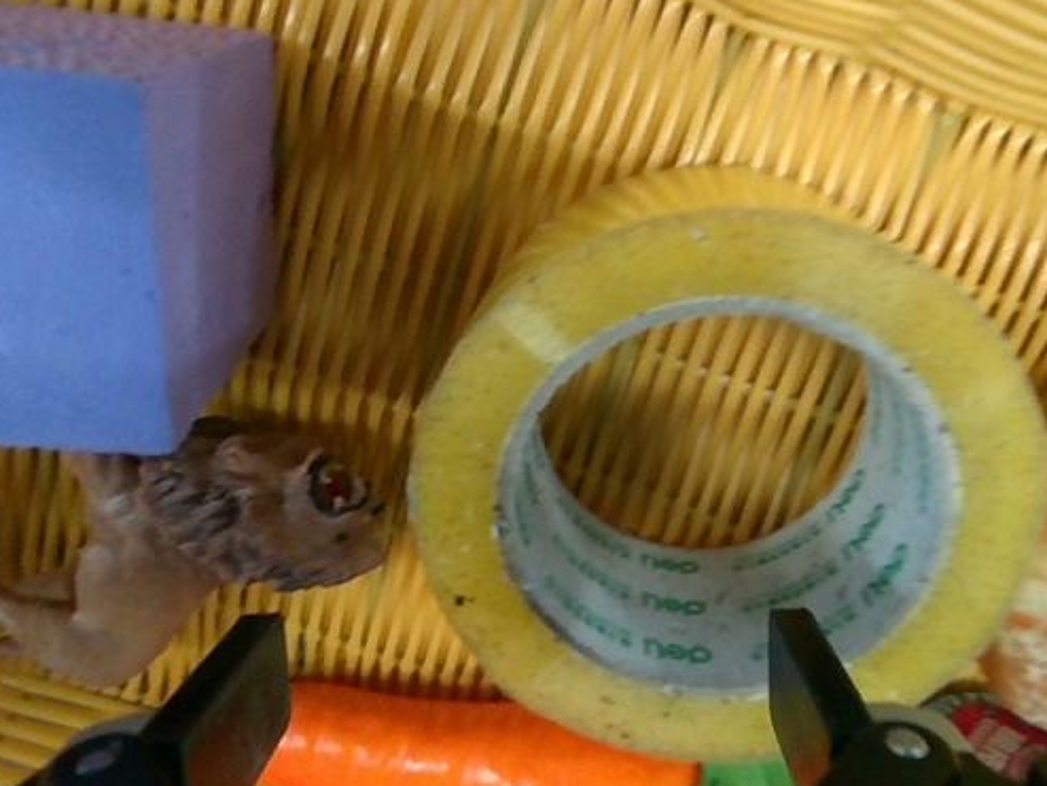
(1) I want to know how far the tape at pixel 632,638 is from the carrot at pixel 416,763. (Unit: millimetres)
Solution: 69
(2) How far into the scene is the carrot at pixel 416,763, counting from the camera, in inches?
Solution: 7.7
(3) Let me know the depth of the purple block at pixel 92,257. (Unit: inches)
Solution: 4.8
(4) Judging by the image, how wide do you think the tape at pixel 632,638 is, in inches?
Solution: 4.4
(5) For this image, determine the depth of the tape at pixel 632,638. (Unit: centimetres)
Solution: 17.0
